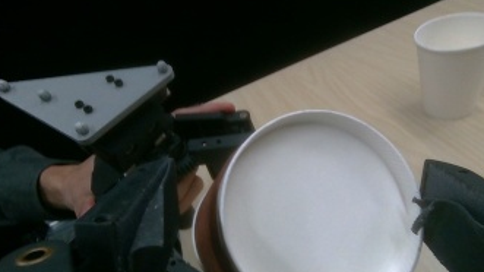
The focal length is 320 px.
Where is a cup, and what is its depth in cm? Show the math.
Location: (458, 37)
Edges: (456, 13), (469, 113)
Apparent size = √((469 - 456)² + (113 - 13)²) = 101 px
Real size ≈ 10.5 cm
Distance from the camera = focal length · real size / apparent size = 320 · 10.5 / 101 = 33.3 cm
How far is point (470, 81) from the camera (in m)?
0.309
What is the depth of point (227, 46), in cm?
74.5
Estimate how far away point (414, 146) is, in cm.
33.5
